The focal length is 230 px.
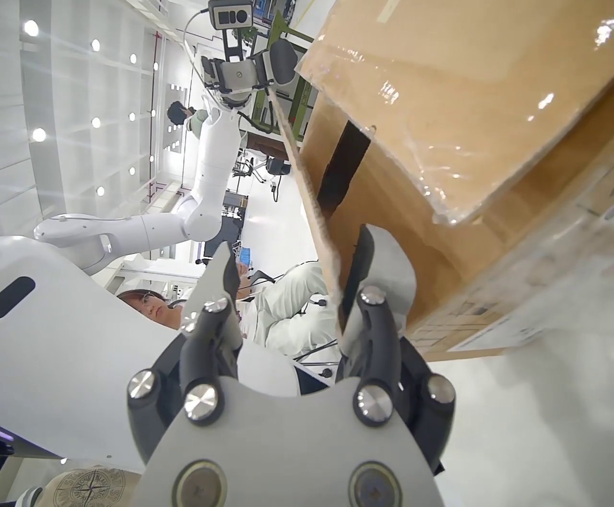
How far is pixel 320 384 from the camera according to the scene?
49.5 cm

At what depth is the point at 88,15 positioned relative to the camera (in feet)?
11.714

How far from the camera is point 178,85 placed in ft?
19.079

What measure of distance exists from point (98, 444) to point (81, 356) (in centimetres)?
11.7

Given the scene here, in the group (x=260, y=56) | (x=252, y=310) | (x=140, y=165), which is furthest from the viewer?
(x=140, y=165)

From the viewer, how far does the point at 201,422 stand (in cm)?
5.0

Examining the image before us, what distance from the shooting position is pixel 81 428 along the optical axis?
0.840 feet

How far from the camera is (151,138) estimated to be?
6.109m

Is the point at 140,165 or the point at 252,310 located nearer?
the point at 252,310

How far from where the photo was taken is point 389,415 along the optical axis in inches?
2.05

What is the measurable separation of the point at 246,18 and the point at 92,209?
6.466 m

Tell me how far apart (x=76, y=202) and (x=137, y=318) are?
6.030 metres

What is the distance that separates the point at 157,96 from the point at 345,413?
7.917 m

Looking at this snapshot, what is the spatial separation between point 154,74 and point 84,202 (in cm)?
376.9

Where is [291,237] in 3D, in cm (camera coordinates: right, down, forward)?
(-10.0, -7.7, 279.5)

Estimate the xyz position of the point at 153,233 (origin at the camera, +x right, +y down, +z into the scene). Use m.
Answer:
(-0.348, -0.024, 0.540)

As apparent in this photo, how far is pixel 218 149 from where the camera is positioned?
0.495 m

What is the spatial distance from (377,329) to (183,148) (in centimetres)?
737.7

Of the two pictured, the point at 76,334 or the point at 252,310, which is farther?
the point at 252,310

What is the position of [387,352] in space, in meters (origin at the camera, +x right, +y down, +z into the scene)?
(0.026, 0.032, 0.066)

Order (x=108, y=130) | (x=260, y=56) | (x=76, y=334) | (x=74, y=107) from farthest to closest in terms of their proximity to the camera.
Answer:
(x=108, y=130)
(x=74, y=107)
(x=260, y=56)
(x=76, y=334)

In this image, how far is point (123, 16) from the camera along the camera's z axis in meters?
4.319

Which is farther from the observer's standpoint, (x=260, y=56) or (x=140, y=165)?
(x=140, y=165)
